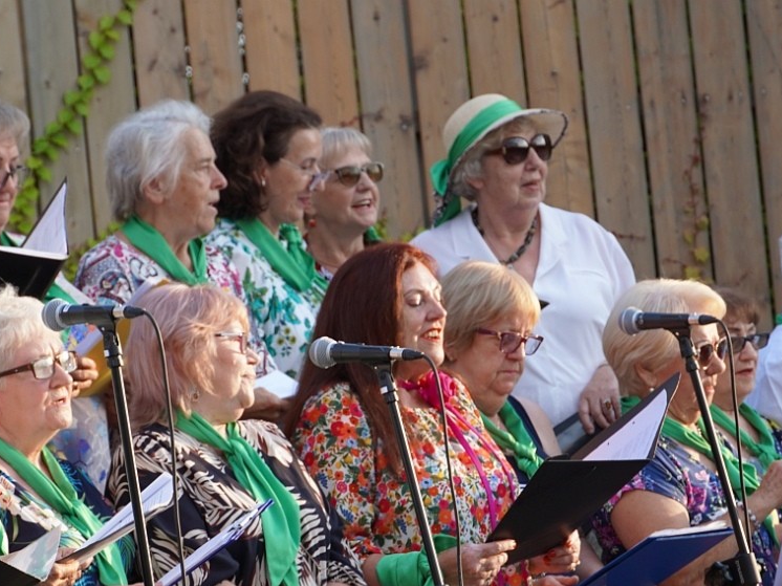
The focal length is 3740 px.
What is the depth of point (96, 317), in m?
7.40
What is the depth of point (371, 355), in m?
7.99
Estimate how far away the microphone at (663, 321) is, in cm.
852.3
